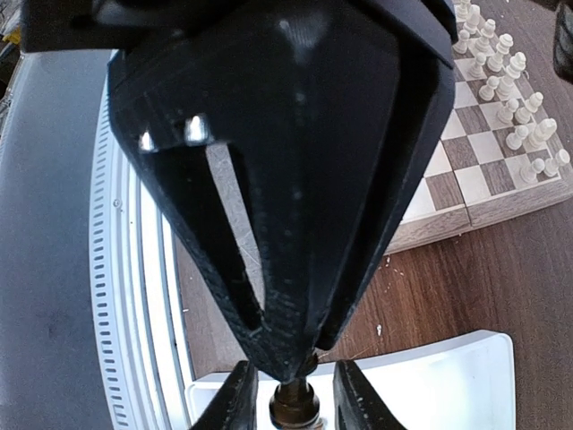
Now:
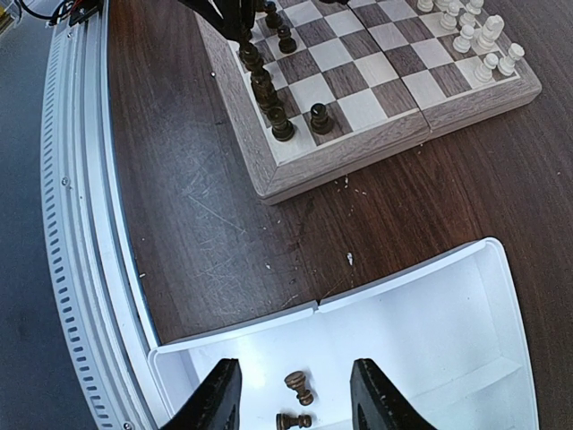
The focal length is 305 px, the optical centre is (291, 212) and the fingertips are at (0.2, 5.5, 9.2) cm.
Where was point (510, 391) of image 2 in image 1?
out of view
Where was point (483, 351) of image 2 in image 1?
[480, 423]
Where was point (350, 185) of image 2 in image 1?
[390, 265]
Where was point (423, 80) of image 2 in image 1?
[474, 175]
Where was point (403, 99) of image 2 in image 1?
[452, 193]
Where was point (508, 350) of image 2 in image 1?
[499, 425]
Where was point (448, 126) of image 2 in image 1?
[487, 223]
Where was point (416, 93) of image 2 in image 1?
[465, 188]
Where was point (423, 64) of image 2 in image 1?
[475, 158]
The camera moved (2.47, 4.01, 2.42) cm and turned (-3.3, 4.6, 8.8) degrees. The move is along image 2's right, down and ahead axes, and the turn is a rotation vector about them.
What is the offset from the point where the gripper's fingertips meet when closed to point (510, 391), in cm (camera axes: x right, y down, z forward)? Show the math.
Same point in image 1: out of view, so can't triangulate
Depth by eye ~ 17.6 cm
Right of the camera ~ 18.3 cm
Down from the camera ~ 14.8 cm
From the fingertips = (right, down, depth) - fingertips = (18.3, 14.8, 17.6) - (0.2, 5.5, 9.2) = (18.1, 9.3, 8.4) cm
Would the fingertips close on that exact spot? no
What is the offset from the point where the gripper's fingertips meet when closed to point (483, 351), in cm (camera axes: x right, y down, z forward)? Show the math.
Same point in image 1: (480, 423)
Lens distortion: too large to triangulate
Depth by eye ~ 19.4 cm
Right of the camera ~ 15.6 cm
Down from the camera ~ 11.2 cm
From the fingertips = (right, down, depth) - fingertips = (15.6, 11.2, 19.4) - (0.2, 5.5, 9.2) = (15.4, 5.7, 10.2) cm
Would the fingertips close on that exact spot? no
